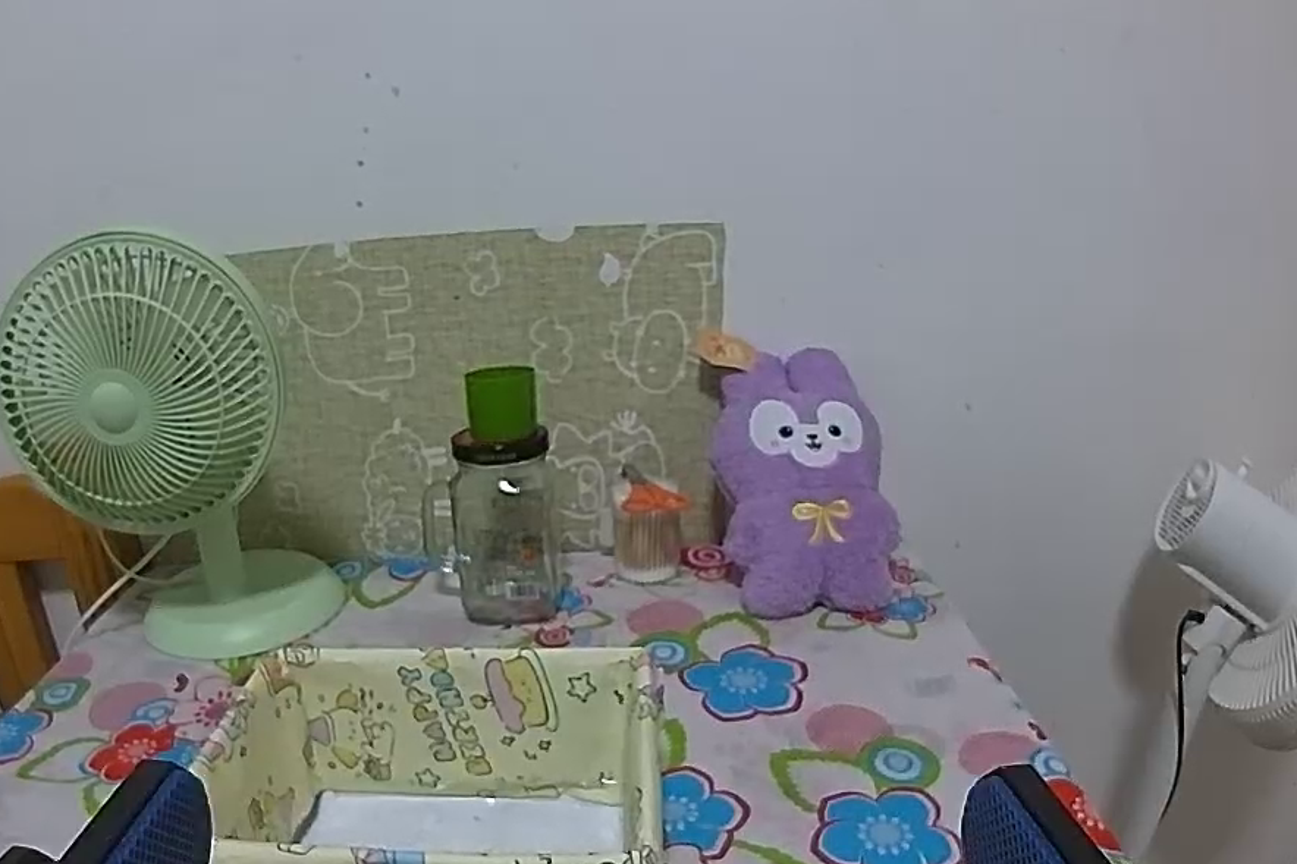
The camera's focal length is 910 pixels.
To reach the purple plush toy, does the green lid need to go left or right, judging by the image?
Options: left | right
Answer: right
The green desk fan stays where it is. Does the green lid need to be moved left or right to reach it?
Options: left | right
Answer: left
To get to the purple plush toy, what vertical direction in the photo does the green desk fan need to move in?
Options: up | down
Answer: down
in the photo, does the green lid have to go down or up to get to the purple plush toy?
Options: up | down
Answer: down
Would the robot find the purple plush toy too wide for its fingers, which open to 5.1 cm?
Options: No | Yes
Answer: Yes
